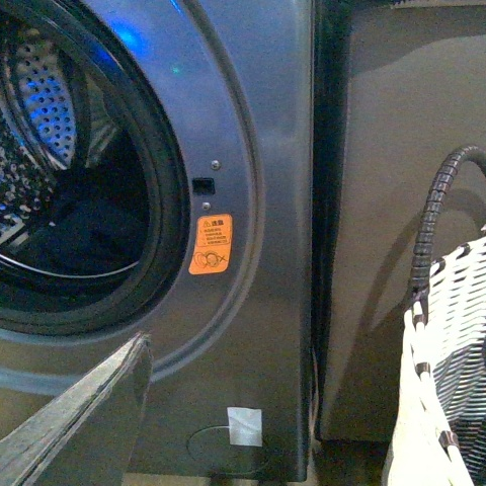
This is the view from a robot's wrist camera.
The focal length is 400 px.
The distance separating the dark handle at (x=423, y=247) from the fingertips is 0.163 meters.
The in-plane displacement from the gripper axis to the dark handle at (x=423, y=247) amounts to 0.081 meters to the right and 0.050 meters down.
